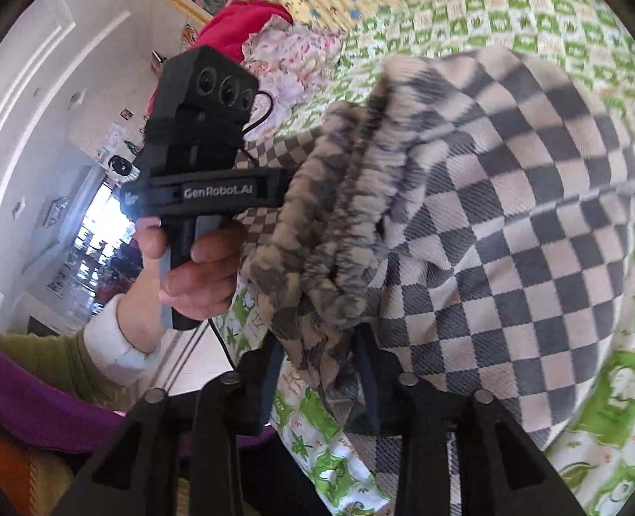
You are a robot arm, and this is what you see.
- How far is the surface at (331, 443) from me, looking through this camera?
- The camera sees the surface at (331, 443) at a depth of 14.7 cm.
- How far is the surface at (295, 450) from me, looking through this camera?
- The camera sees the surface at (295, 450) at a depth of 16.6 cm.
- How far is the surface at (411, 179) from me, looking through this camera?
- The camera sees the surface at (411, 179) at a depth of 9.5 cm.
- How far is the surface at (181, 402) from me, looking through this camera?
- The camera sees the surface at (181, 402) at a depth of 6.6 cm.
